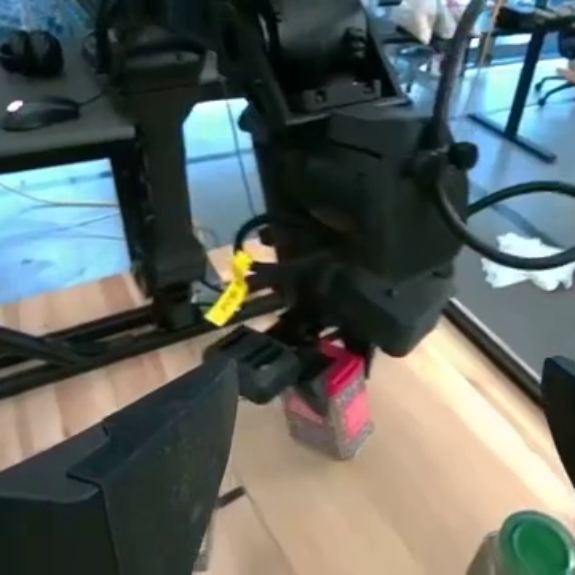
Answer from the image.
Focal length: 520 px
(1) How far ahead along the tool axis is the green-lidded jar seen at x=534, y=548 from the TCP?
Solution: approximately 11.7 cm
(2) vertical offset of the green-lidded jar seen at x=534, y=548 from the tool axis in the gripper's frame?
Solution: 17.4 cm down
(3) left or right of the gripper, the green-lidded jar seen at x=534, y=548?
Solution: right
